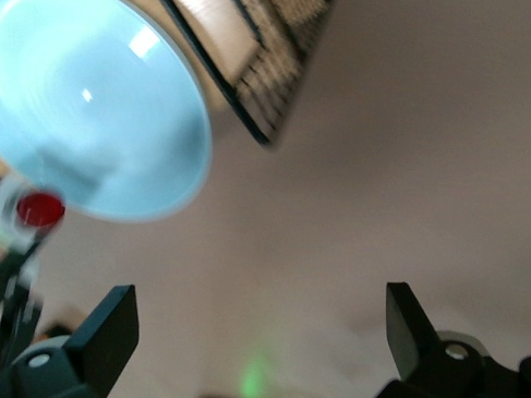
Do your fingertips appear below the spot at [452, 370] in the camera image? No
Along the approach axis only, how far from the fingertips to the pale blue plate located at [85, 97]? About 15.0 centimetres
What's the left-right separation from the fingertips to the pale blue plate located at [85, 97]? Left by 13.6 centimetres
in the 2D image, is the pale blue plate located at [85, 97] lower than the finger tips No
